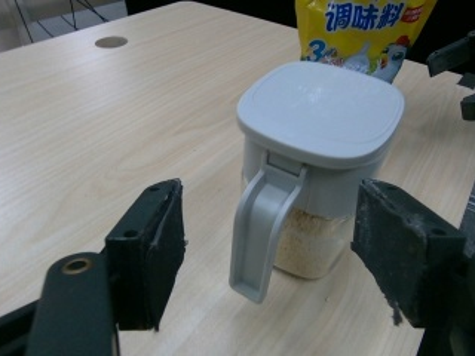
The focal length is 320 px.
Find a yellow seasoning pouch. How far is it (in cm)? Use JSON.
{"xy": [359, 33], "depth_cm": 28.2}
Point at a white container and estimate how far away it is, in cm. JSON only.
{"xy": [319, 111], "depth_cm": 15.4}
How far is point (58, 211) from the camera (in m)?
0.25
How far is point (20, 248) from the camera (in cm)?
22.2
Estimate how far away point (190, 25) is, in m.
0.56
